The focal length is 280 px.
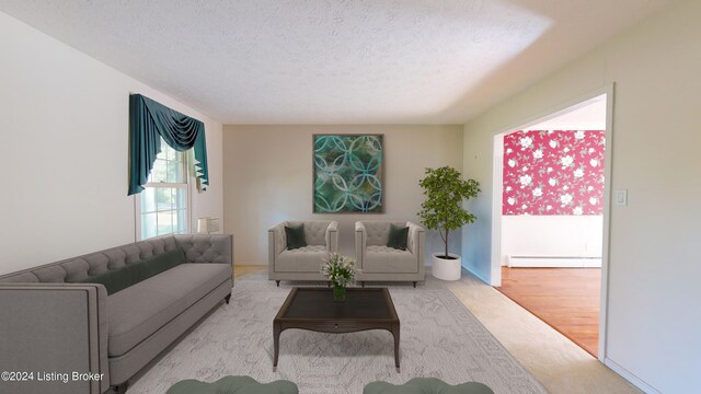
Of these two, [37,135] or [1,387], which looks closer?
[1,387]

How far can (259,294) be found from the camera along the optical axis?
3.88 meters

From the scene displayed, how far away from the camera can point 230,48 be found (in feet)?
8.22

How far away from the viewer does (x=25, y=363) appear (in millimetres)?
1748

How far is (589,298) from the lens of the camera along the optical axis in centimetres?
381

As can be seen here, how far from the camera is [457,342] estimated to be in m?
2.73

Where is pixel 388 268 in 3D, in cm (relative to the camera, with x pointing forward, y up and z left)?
(417, -106, -56)

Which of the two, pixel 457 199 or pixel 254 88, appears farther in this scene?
pixel 457 199

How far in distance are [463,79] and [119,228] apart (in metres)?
4.15

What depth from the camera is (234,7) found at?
76.2 inches

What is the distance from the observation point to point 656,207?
2002mm

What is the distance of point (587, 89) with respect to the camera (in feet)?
8.38

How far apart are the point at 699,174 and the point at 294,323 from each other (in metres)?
2.95

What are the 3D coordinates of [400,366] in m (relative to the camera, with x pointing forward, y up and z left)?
(2.35, -1.40, -0.41)

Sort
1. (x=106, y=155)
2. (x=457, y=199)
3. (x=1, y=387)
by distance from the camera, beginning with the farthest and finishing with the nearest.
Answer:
(x=457, y=199)
(x=106, y=155)
(x=1, y=387)

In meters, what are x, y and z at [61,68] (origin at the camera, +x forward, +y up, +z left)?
(2.48, 1.13, 2.53)

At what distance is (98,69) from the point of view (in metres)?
2.82

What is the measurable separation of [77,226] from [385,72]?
3331mm

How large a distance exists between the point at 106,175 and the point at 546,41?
4.33 meters

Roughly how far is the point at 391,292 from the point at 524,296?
183 centimetres

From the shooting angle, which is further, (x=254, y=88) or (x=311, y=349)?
(x=254, y=88)

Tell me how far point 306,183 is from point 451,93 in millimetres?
2953

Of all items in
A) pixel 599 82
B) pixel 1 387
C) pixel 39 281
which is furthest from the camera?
pixel 599 82
